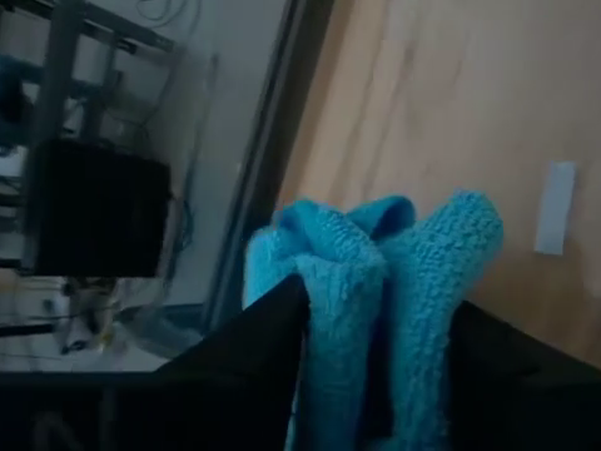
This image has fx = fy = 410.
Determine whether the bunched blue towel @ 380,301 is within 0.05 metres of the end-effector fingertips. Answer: Yep.
